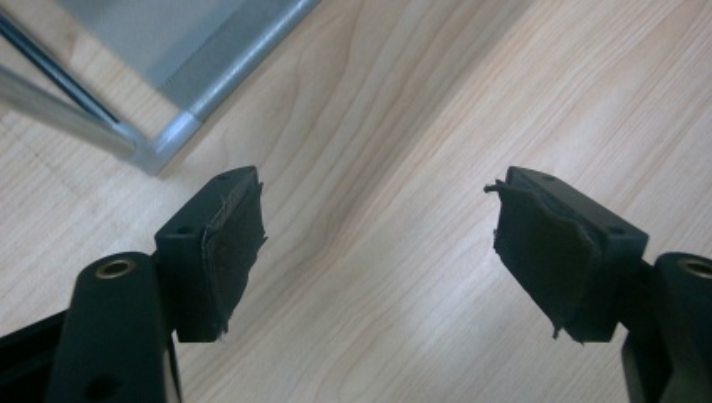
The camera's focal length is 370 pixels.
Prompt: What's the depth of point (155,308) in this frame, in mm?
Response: I'd say 63 mm.

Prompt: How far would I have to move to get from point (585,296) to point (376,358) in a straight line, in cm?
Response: About 11.5 cm.

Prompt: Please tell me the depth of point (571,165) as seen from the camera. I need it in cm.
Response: 18.4 cm, roughly.

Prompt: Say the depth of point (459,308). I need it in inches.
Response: It's about 6.8 in away.

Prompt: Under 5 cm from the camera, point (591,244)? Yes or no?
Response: No.

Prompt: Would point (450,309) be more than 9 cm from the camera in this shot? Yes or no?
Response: Yes.

